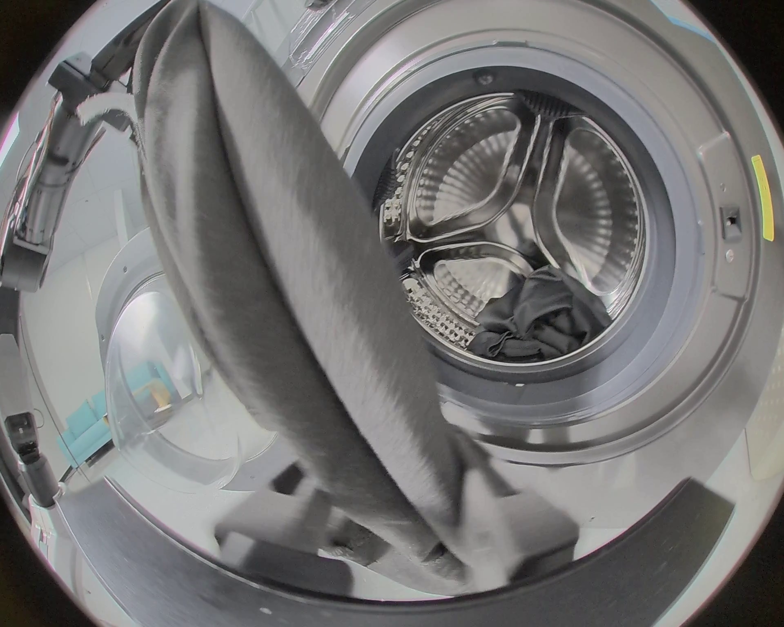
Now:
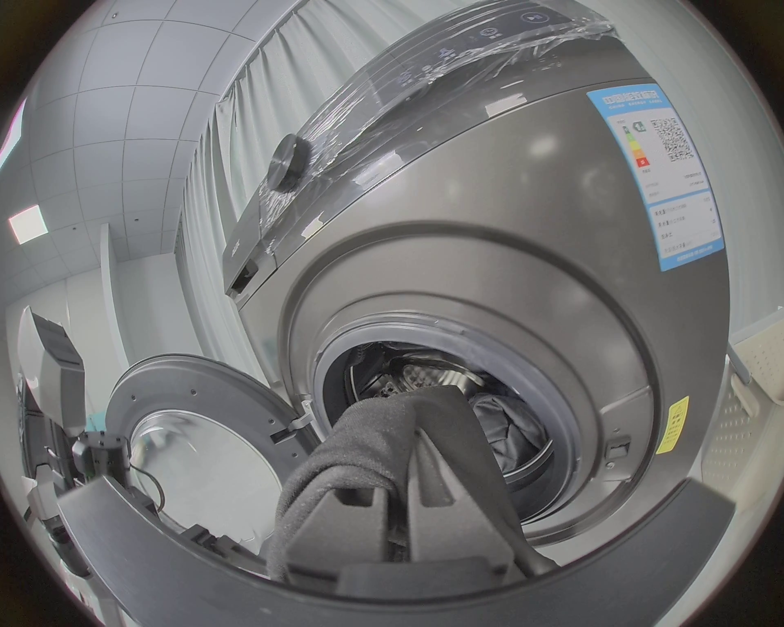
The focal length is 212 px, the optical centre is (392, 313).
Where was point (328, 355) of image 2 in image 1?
[356, 145]
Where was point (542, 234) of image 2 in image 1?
out of view
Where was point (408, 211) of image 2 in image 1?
out of view
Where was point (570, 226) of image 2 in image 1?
out of view
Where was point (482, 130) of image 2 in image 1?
out of view
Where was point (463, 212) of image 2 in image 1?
out of view
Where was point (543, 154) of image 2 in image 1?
out of view
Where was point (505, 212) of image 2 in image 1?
out of view
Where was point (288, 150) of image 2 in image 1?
out of view
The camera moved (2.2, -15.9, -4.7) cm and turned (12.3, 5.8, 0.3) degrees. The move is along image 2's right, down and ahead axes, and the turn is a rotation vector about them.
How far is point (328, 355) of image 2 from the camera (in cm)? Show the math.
Same point in image 1: (356, 145)
Lens distortion: too large to triangulate
Depth ≈ 22.8 cm
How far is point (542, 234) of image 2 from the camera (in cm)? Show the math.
Same point in image 1: out of view, so can't triangulate
Depth ≈ 10.0 cm
